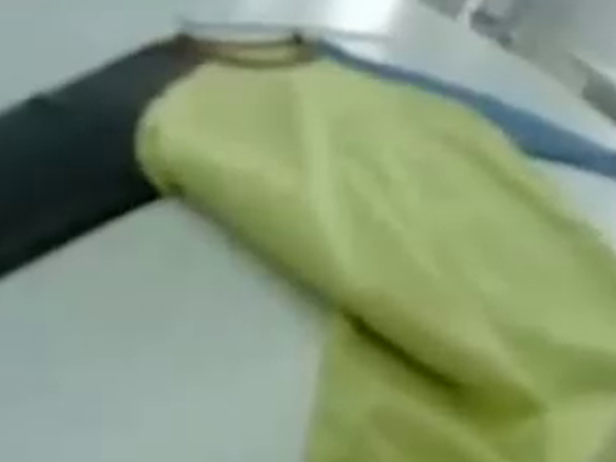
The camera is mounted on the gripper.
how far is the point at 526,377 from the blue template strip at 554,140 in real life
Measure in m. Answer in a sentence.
The estimated distance from the point at 526,377 to the blue template strip at 554,140 is 0.377 m.

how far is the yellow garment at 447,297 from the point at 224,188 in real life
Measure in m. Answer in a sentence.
The estimated distance from the yellow garment at 447,297 to the point at 224,188 is 0.108 m.

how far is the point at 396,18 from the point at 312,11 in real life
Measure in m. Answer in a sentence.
The estimated distance from the point at 396,18 to the point at 312,11 is 0.205 m.

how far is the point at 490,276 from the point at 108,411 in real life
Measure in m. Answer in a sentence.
The estimated distance from the point at 490,276 to the point at 108,411 is 0.183 m.

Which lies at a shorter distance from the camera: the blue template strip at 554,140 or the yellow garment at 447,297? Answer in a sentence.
Between the blue template strip at 554,140 and the yellow garment at 447,297, the one that comes first in depth is the yellow garment.

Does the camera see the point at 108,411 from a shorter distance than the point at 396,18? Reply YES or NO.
YES.

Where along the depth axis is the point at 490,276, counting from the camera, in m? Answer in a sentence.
The range from the camera to the point at 490,276 is 0.217 m.

